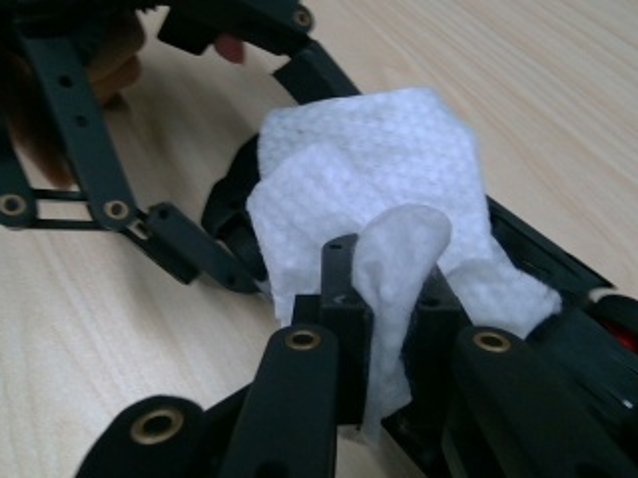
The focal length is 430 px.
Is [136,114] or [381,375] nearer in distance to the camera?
[381,375]

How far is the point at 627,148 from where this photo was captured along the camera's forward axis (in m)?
0.19

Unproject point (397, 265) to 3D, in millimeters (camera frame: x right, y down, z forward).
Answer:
(14, 5, 77)

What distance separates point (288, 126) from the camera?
0.328 feet

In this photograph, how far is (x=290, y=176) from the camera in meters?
0.09

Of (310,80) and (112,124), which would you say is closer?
(310,80)

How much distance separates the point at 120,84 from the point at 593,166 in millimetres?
196

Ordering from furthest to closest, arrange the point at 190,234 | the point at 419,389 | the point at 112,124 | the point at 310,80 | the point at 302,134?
1. the point at 112,124
2. the point at 310,80
3. the point at 190,234
4. the point at 302,134
5. the point at 419,389

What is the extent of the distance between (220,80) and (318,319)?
0.534ft

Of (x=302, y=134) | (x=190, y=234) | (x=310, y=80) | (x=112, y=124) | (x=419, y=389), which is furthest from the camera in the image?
(x=112, y=124)

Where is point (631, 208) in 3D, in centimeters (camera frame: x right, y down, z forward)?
(12.5, -1.2, 17.0)

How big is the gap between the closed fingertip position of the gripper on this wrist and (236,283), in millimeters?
41

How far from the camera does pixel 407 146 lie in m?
0.09

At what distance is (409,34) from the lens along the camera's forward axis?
22.6 centimetres

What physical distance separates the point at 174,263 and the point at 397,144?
7.6cm

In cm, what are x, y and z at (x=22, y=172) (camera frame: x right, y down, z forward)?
(-7.1, -1.6, 10.4)

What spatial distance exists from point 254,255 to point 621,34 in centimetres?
23.5

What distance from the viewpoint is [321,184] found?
90mm

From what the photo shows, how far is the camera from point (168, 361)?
0.14 m

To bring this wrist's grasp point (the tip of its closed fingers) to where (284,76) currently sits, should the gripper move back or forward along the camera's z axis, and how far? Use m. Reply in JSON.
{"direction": "forward", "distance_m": 0.044}

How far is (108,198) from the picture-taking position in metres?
0.11

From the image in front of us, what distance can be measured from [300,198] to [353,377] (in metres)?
0.04

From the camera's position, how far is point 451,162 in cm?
9.0

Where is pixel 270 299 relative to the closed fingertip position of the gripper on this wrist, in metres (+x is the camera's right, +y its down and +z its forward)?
(-0.028, 0.014, 0.034)

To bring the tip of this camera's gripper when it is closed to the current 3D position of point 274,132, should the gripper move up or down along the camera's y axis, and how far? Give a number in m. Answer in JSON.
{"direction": "up", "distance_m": 0.031}
